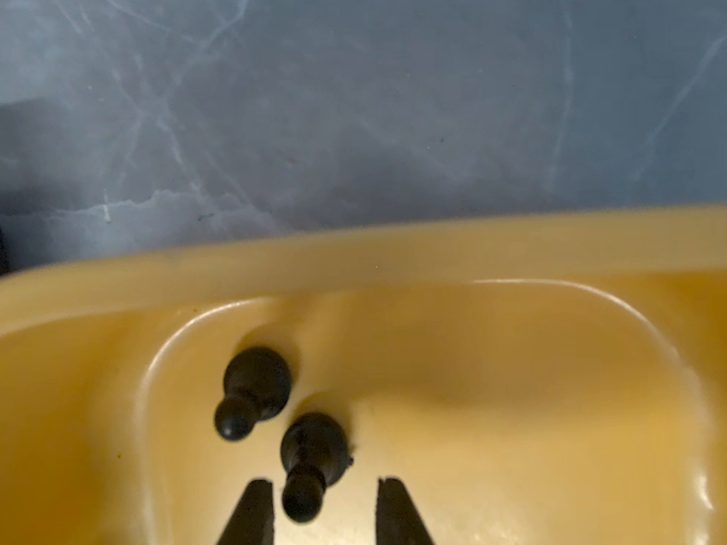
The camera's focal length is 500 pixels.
What two moves in the plane at right angles to the fingers would put the TCP in line with the yellow plastic tray at [475, 244]? Answer in cm. Count left and up as positive. (-1.6, +6.4)
Can you tell me the distance from the gripper's fingers to the small black pawn at [311, 458]? Answer in cm. 1.2
